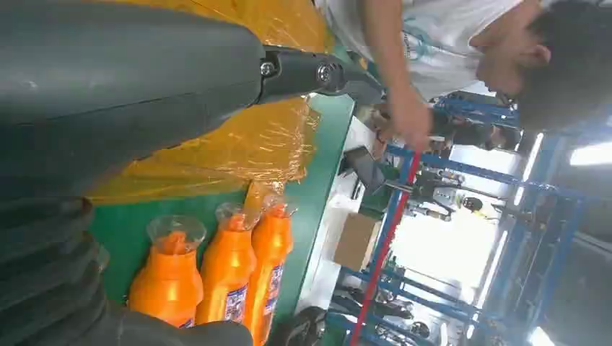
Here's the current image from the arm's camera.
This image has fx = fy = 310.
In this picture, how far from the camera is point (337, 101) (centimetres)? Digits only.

77

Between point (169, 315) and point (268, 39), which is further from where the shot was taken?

point (268, 39)

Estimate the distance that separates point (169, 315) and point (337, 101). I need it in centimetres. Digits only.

60

